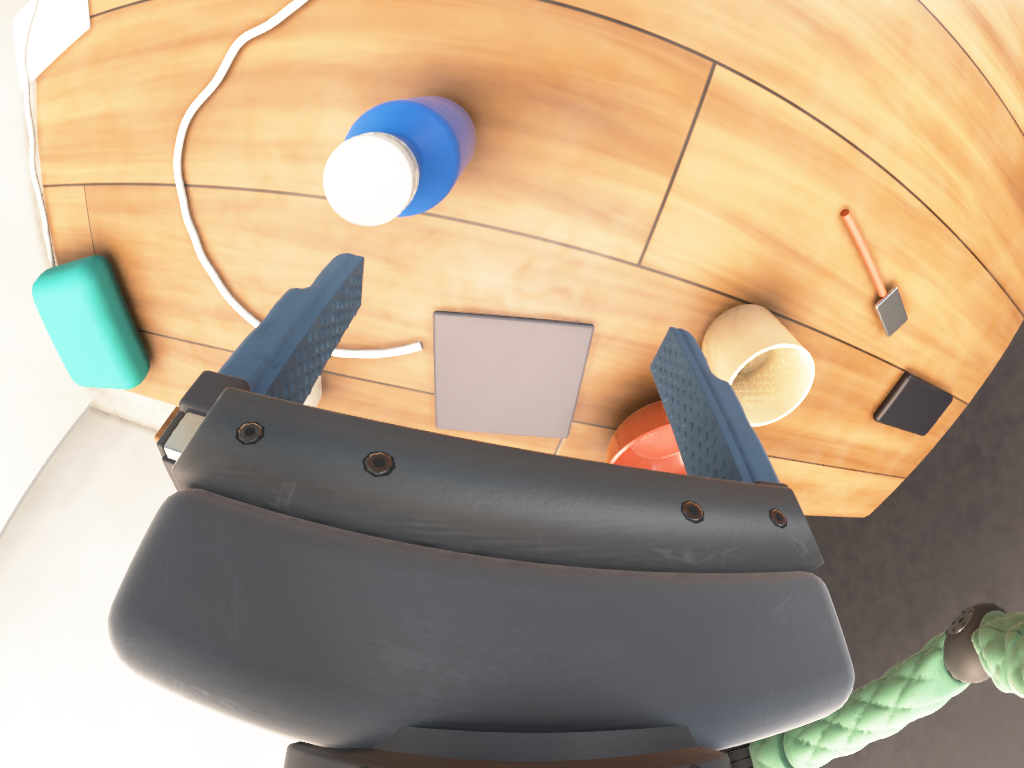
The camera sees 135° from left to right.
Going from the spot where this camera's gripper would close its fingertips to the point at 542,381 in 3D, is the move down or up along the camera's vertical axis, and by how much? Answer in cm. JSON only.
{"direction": "down", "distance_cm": 2.3}

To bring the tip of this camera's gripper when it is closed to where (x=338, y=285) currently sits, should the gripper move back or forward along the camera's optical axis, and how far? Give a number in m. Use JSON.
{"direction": "back", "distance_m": 0.032}

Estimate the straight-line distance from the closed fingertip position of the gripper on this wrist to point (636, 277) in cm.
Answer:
15.0

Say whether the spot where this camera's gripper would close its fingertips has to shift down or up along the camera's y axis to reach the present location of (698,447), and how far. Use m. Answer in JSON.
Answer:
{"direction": "down", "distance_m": 0.043}

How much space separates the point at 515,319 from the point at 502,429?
0.10 metres

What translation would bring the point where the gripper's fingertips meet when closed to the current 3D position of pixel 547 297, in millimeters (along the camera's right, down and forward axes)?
(21, -32, 130)

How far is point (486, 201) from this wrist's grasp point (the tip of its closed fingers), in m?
0.12

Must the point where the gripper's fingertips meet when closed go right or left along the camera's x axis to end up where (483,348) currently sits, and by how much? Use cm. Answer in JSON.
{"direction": "left", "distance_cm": 2.2}

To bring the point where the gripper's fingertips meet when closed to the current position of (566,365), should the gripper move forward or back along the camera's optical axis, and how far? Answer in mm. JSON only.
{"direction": "forward", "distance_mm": 158}

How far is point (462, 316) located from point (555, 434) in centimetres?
12.9

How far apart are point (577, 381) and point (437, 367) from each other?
0.338 feet

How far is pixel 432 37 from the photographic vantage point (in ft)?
0.59

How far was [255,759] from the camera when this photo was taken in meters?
0.72

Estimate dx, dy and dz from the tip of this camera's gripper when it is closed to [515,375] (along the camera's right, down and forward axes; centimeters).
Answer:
(0.1, 1.9, 16.5)

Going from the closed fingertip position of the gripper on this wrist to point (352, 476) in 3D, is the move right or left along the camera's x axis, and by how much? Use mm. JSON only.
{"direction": "left", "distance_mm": 24}

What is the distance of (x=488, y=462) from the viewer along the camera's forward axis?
2.55 inches

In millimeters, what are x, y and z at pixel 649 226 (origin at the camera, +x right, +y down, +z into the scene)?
(85, -97, 247)

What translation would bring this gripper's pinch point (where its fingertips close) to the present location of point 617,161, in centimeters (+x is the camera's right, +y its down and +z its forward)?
(5.9, -10.3, 7.2)

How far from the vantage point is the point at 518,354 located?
0.30 meters

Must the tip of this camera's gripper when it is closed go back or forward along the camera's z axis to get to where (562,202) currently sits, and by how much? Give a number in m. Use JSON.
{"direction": "forward", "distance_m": 0.090}
